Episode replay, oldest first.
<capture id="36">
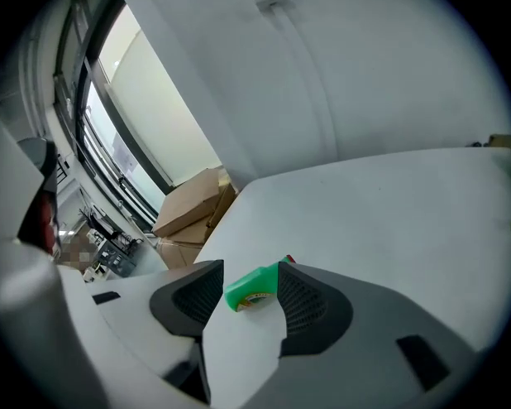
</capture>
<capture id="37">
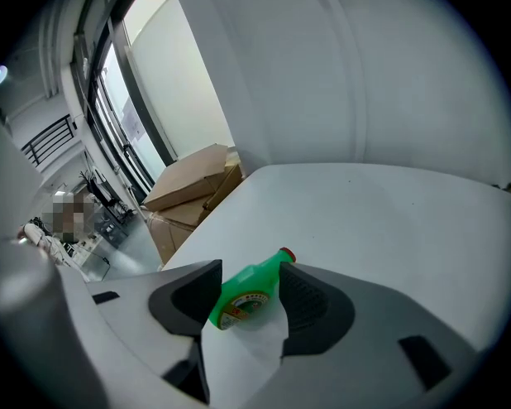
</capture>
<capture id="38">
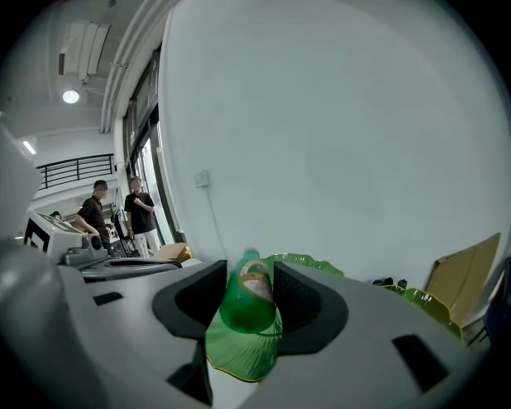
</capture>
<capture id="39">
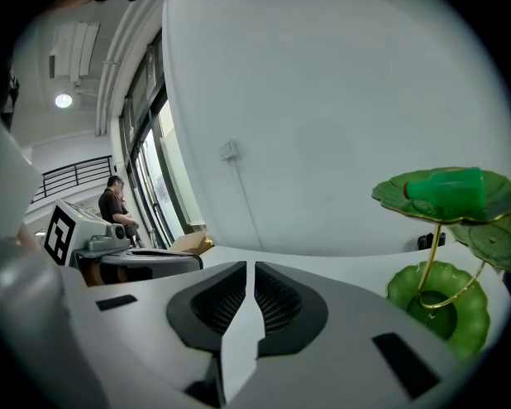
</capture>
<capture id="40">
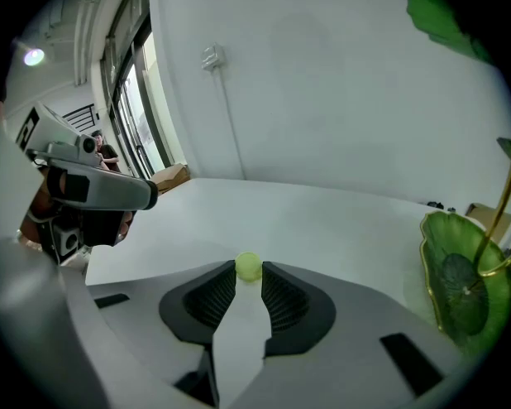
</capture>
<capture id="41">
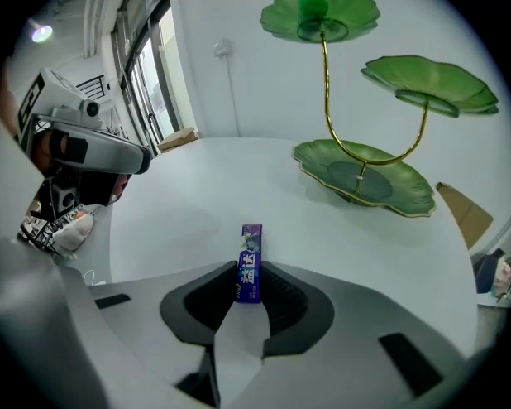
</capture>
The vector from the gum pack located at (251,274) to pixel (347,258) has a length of 105 millimeters.
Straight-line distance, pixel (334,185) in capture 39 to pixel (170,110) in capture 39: 1110 millimeters.
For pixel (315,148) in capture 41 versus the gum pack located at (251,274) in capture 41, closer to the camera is the gum pack located at (251,274) in capture 41.
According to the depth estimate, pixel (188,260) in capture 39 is 116 millimeters from the camera.
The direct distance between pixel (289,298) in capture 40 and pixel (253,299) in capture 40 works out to 87 millimeters.
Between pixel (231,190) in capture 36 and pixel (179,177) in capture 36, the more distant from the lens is pixel (179,177) in capture 36.
